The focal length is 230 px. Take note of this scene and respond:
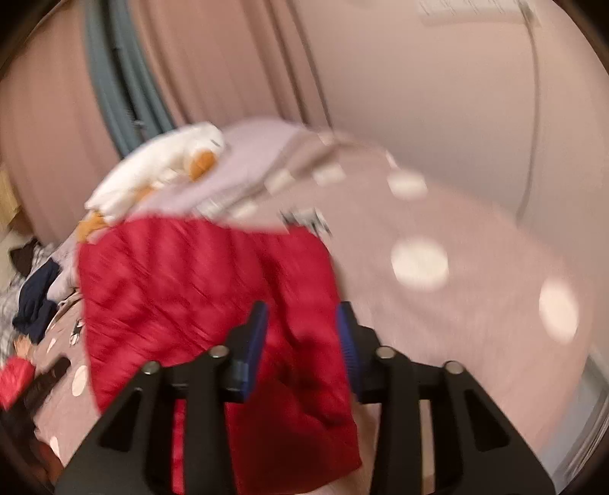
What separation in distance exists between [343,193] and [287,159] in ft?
0.65

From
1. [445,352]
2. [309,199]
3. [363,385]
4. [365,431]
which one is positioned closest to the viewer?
[363,385]

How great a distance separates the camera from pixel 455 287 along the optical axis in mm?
188

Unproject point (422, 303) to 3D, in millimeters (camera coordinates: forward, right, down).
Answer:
(190, 108, 50)

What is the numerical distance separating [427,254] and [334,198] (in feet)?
0.60

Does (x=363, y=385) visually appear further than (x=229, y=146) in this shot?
No

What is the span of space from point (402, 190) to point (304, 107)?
1102 millimetres

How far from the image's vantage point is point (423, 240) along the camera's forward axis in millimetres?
245

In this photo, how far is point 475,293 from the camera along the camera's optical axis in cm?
17.4

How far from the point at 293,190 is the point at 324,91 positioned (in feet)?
3.37

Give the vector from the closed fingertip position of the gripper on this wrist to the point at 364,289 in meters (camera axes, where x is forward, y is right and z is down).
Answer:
(0.094, 0.058, 0.005)

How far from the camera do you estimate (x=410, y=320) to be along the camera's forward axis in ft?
0.60

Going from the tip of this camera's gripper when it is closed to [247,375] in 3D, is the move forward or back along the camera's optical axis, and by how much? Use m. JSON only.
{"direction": "back", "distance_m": 0.060}

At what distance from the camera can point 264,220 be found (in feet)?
1.24

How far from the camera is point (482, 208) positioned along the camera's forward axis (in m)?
0.25

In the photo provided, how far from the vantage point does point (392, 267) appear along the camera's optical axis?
0.23 m

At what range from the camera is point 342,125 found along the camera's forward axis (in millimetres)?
1149

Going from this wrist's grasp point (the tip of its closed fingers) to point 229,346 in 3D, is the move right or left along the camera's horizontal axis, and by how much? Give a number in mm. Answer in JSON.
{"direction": "left", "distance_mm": 30}

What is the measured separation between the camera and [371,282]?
228 mm

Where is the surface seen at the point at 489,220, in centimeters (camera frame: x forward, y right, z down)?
(22.9, 23.8, -3.6)

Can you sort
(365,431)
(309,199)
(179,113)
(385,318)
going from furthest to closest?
(179,113) → (309,199) → (385,318) → (365,431)

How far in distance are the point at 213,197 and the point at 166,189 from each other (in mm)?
190

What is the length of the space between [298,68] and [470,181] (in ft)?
3.36

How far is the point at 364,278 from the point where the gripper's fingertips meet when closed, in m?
0.12

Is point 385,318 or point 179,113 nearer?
point 385,318

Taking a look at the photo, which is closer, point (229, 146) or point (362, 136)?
point (229, 146)

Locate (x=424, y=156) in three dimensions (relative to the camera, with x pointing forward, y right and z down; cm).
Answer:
(73.5, 44.8, -34.2)
